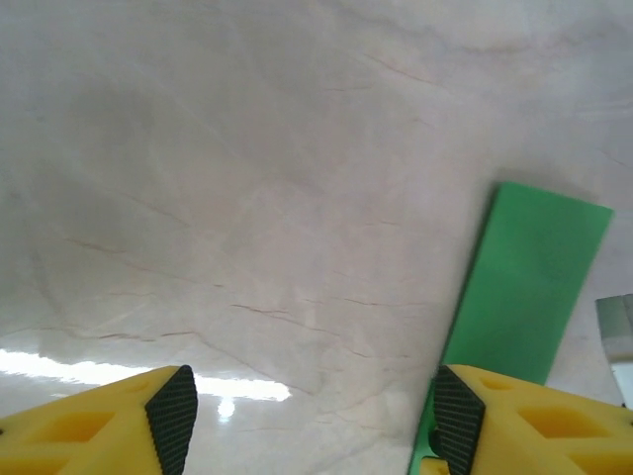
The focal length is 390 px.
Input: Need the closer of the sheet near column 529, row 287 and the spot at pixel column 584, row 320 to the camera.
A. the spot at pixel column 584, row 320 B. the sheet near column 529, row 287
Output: B
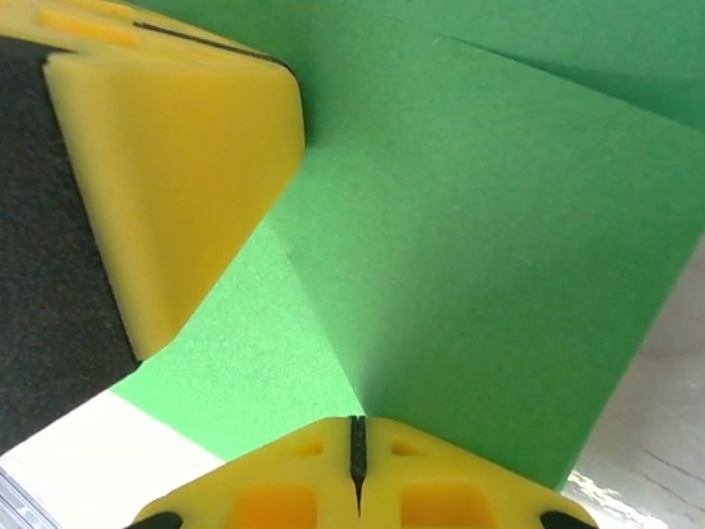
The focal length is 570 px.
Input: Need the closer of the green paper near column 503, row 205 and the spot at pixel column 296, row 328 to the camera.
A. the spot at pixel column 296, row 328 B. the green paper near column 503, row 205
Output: B
